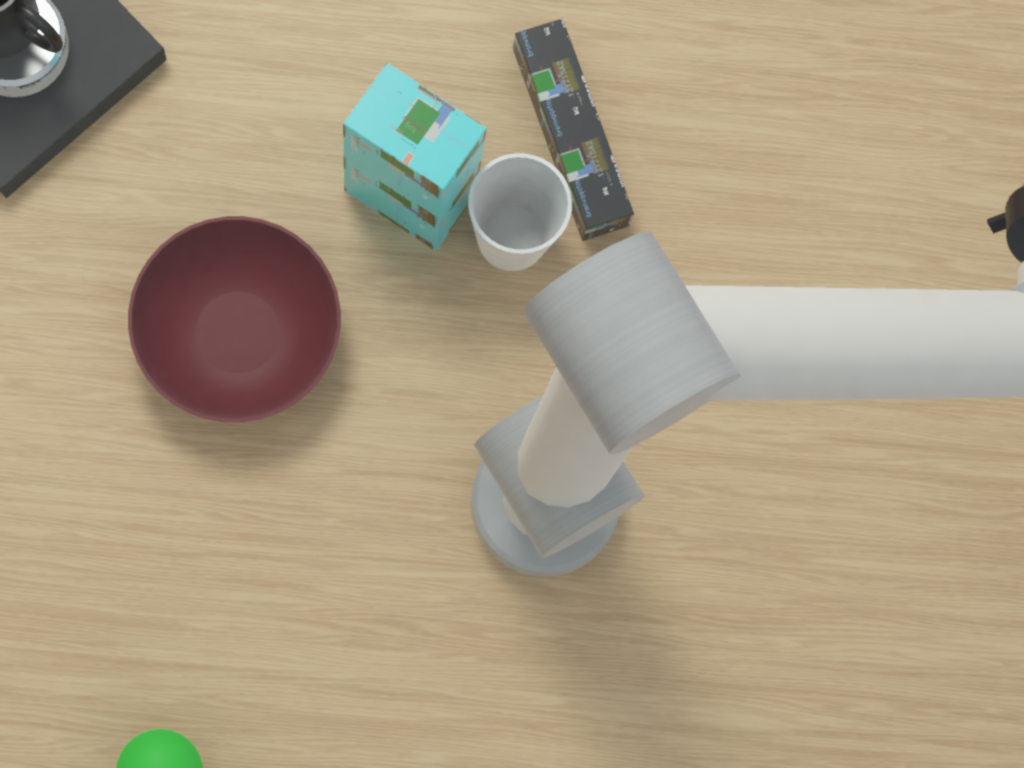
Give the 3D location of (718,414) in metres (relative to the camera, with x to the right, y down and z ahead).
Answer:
(0.168, 0.025, 2.051)

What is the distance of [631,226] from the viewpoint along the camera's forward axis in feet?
6.818

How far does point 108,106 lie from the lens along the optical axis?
206.2cm

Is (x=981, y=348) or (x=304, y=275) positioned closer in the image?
(x=981, y=348)

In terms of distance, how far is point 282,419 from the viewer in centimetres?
202.8

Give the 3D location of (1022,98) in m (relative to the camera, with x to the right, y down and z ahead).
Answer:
(0.429, -0.240, 2.121)

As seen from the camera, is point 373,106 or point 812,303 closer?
point 812,303

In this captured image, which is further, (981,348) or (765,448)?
(765,448)

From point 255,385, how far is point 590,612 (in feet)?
1.063

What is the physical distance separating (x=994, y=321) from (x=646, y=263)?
0.838 feet

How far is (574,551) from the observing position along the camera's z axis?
1.986 metres

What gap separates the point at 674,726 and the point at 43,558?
51.6cm

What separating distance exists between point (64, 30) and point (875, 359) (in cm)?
80.8

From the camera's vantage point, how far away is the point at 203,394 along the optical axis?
6.600ft

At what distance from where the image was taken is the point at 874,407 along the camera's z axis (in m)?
2.060

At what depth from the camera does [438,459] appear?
2029 mm

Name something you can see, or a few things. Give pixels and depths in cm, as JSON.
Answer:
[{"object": "cup", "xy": [518, 209], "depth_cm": 207.1}, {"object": "box", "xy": [411, 156], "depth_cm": 188.9}]

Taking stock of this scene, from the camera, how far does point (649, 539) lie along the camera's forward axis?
2.027 m
